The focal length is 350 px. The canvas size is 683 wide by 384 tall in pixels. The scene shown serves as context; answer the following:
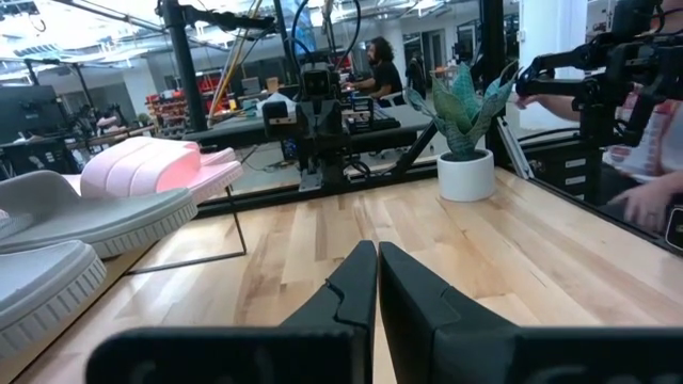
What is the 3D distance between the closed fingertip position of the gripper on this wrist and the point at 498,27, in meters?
0.718

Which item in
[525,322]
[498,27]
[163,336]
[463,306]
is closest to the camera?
[163,336]

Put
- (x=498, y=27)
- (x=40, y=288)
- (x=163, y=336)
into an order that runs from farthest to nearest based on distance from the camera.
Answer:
1. (x=498, y=27)
2. (x=40, y=288)
3. (x=163, y=336)

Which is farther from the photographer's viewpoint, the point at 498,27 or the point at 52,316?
the point at 498,27

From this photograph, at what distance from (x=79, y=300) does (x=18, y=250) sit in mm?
83

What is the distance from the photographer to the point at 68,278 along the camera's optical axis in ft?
0.579

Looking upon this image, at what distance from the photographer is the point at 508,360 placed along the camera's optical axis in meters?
0.037

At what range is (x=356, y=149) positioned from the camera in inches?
30.36

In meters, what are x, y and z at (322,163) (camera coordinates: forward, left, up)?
(0.737, 0.046, 0.067)

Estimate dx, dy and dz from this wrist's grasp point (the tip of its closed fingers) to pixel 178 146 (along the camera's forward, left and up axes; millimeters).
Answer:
(307, 211, 78)

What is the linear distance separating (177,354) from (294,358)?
1.2 cm

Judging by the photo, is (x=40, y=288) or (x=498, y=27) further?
(x=498, y=27)

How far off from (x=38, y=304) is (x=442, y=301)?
19.1 cm

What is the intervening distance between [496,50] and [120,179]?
27.00 inches

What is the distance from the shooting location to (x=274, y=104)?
604mm

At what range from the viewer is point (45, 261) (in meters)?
0.181

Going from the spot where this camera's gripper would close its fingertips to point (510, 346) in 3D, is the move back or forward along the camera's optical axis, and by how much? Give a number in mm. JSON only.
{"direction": "back", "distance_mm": 73}

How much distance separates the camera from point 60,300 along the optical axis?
170mm

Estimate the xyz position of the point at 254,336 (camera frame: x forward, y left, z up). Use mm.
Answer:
(35, 9, -14)

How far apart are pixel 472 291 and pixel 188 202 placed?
0.910 feet

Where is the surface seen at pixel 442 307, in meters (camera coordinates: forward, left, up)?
(0.065, -0.018, -0.021)

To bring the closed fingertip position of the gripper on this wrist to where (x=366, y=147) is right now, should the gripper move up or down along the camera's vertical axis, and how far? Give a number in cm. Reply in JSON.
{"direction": "up", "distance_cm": 12.5}

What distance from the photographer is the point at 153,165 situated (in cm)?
35.3

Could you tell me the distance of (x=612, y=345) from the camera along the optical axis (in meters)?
0.035

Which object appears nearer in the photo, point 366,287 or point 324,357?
point 324,357

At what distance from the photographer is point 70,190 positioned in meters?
0.332

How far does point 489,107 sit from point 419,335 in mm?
601
